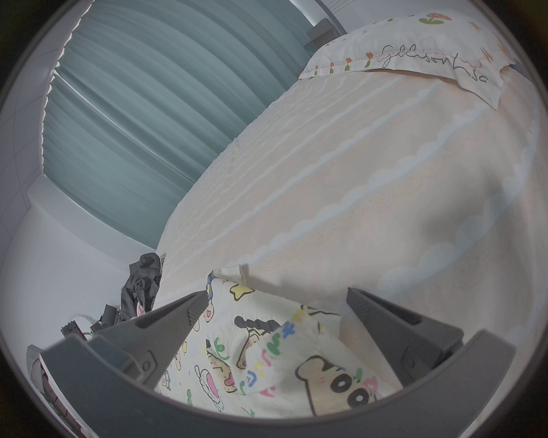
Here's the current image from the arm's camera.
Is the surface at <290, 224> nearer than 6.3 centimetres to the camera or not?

No.

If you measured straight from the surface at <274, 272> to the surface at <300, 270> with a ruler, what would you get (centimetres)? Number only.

2.9

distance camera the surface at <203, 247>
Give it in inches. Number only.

11.5

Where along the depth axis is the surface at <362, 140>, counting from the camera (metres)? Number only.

0.142

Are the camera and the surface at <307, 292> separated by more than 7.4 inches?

No.

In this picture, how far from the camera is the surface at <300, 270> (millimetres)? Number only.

121

